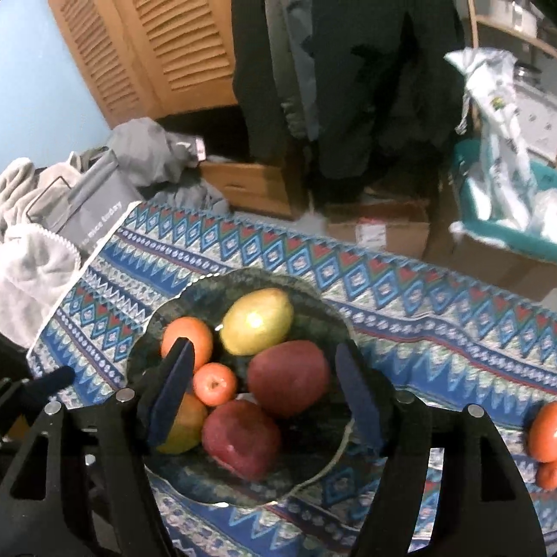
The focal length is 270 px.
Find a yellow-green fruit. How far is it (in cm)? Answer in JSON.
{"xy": [259, 320], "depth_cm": 23.8}
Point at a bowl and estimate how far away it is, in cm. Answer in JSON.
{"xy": [316, 435], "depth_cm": 20.9}
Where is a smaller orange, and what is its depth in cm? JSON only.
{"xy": [214, 381], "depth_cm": 23.1}
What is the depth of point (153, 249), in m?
0.41
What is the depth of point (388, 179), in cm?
70.6
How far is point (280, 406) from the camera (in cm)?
19.2
